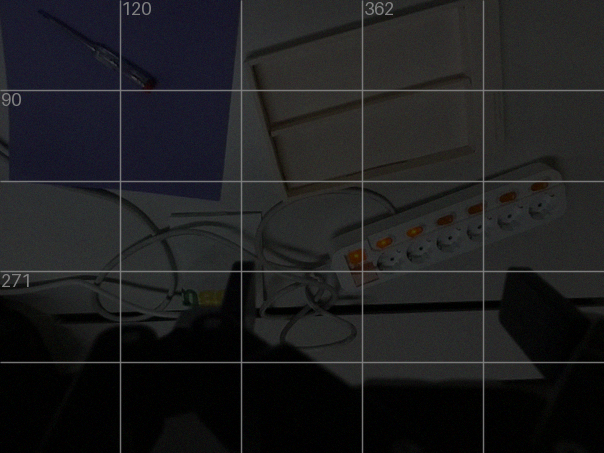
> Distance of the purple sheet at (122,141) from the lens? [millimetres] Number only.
574
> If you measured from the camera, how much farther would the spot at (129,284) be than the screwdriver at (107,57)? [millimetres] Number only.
151
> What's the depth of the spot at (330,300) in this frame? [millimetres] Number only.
695
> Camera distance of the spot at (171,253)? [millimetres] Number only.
649
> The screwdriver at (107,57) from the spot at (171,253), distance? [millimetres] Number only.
265
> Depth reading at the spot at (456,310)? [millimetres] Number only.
731
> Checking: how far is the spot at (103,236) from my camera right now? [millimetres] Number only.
635
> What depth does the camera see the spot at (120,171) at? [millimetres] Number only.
592
